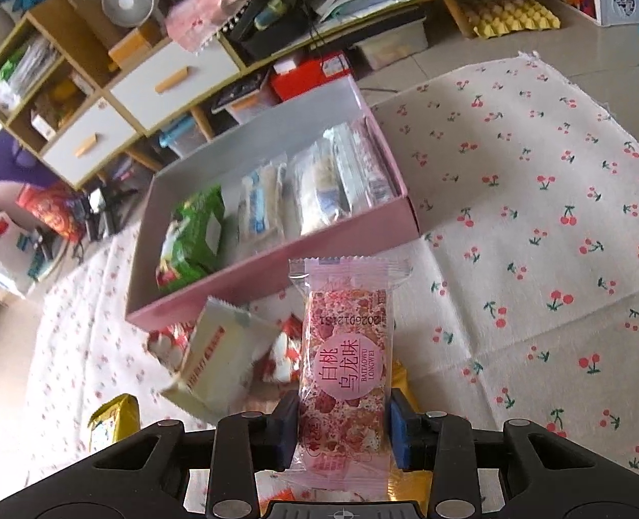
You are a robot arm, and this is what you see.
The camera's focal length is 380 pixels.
Is there an orange-gold packet in this image?
Answer:
yep
Where in the image do you see a pink open box, and how far from the camera (in inches)? If something is missing from the image, reply "null".
Answer:
[267, 263], 10 inches
i need the depth for the point at [57, 183]
Round it.
Answer:
47 inches
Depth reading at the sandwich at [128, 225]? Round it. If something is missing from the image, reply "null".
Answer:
null
Length of the straight line joining the point at [248, 218] and the point at [141, 161]? Round it.
Answer:
42 inches
Is a white packet visible?
Answer:
yep
Give the pixel coordinates of a pink peach-oolong snack bar. If something is missing from the image, reply "null".
Answer:
[344, 361]
